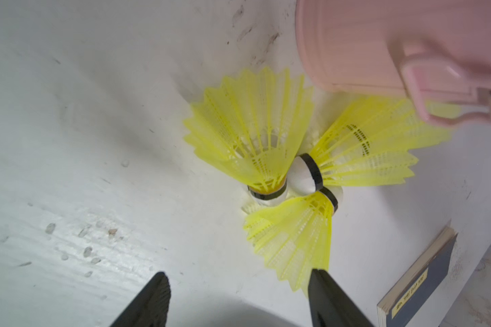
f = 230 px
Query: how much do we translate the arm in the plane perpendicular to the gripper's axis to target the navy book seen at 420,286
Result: right: 29.4 cm; down: 26.7 cm
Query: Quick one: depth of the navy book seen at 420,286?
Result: around 37.5 cm
